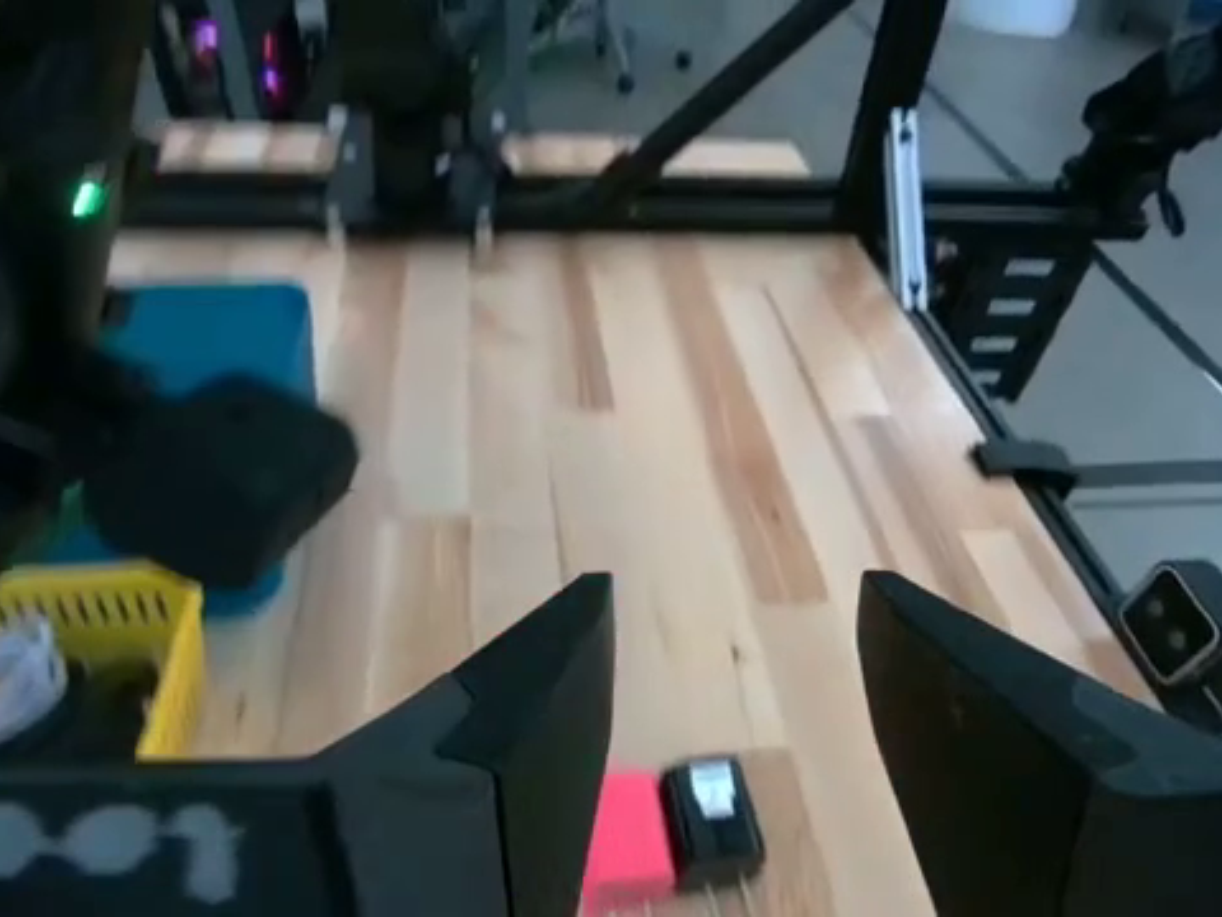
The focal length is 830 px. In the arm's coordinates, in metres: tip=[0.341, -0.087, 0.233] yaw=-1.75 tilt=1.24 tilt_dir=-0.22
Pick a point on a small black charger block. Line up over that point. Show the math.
Small black charger block: pixel (719, 849)
Where the gripper would land: below the image
Offset right in the image ≈ 0.029 m
Offset up in the image ≈ 0.067 m
Image right, in the arm's axes = (cos(yaw), sin(yaw)) = (cos(-1.75), sin(-1.75)) = (-0.178, -0.984)
Image up, in the arm's axes = (-sin(yaw), cos(yaw)) = (0.984, -0.178)
Move = offset right · image right + offset up · image up = 0.029 · (-0.178, -0.984) + 0.067 · (0.984, -0.178) = (0.061, -0.040) m
Goal = tip + move = (0.341, -0.087) + (0.061, -0.040) = (0.402, -0.127) m
Distance to move = √(0.061² + (-0.040)²) = 0.073 m
Lined up before moving (within 0.02 m)? 0.073 ≥ 0.02, so no
